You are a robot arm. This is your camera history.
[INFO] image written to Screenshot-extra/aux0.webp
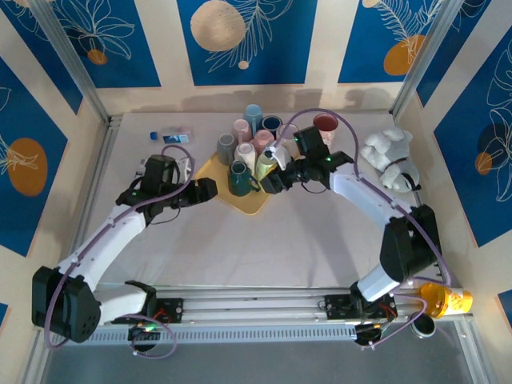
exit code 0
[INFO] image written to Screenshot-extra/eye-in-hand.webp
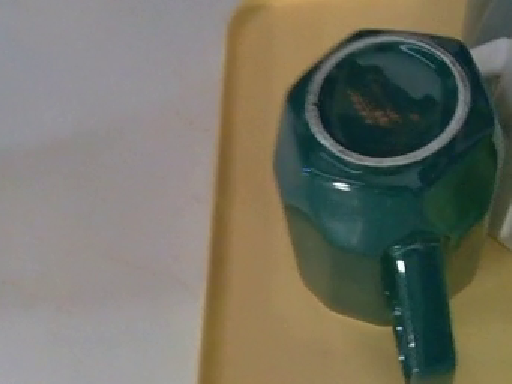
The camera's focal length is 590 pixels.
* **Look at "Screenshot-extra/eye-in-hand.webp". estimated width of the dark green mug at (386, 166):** 2.8 inches
